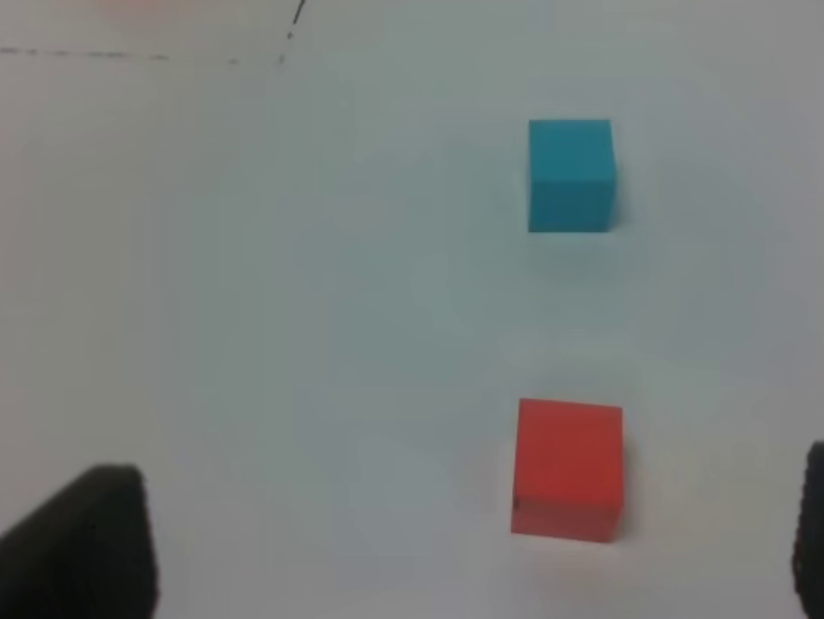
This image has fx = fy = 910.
Prompt: If the picture were mirrored top-to-bottom, would the small matte red cube @ <568, 483> then sit nearer the top edge than the blue cube @ <571, 150>?
A: yes
B: no
Response: A: yes

Prompt: In the unaltered camera image, is the small matte red cube @ <568, 483> to the right or left of the gripper?
A: left
B: right
Response: B: right

